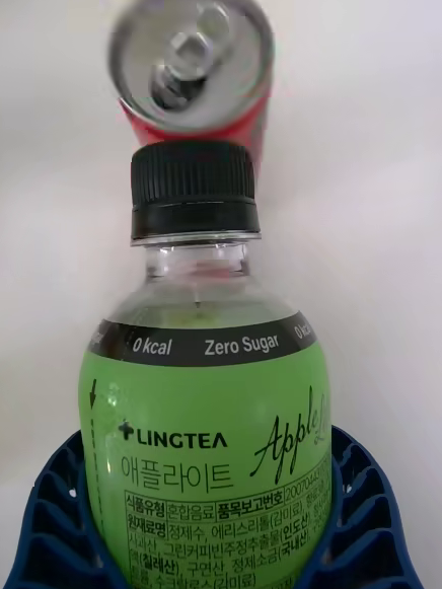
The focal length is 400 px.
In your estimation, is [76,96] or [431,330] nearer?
[431,330]

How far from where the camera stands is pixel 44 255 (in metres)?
0.223

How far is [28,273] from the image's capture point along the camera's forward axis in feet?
0.730

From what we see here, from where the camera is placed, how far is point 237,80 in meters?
0.122

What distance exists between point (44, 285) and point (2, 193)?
6.2 cm

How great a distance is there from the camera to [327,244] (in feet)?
0.719

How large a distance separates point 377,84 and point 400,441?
199mm

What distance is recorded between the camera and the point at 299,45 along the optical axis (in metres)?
0.234

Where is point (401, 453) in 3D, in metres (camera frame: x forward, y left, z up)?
(0.205, -0.093, -0.082)

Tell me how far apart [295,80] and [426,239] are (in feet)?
0.387

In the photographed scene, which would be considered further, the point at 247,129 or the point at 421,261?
the point at 421,261

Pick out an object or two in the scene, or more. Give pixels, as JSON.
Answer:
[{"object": "plastic bottle", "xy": [207, 425]}]

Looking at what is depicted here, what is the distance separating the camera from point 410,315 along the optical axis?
0.213m

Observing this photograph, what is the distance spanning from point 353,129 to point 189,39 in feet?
0.444

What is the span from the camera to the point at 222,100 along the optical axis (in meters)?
0.121

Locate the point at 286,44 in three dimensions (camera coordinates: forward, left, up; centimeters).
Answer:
(23.4, -3.9, 14.9)

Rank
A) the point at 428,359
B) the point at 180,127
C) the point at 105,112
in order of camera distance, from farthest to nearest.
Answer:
the point at 105,112
the point at 428,359
the point at 180,127

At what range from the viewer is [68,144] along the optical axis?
23.1 cm
